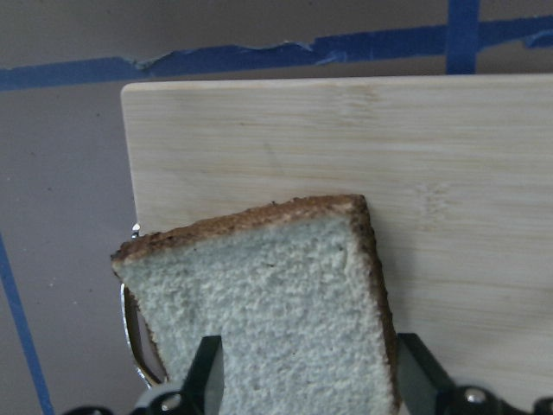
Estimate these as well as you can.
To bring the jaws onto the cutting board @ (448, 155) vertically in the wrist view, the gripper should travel 78 millimetres up.
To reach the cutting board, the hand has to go right.
